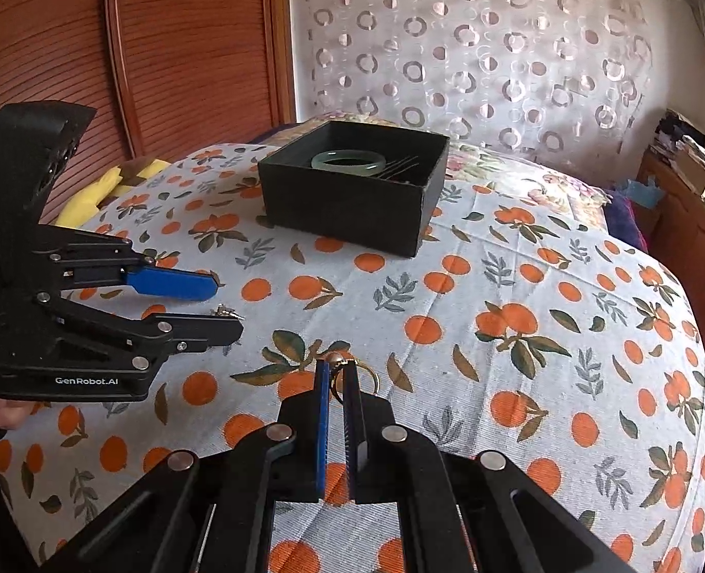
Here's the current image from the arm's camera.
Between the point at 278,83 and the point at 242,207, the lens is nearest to the point at 242,207.
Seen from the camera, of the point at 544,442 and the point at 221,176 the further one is the point at 221,176.
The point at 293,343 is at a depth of seventeen centimetres.
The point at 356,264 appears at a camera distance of twenty-two centimetres.
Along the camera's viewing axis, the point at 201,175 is thirty-five centimetres out.
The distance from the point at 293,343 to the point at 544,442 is fifteen centimetres.
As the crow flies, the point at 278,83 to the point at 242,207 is one hundred twenty-five centimetres.
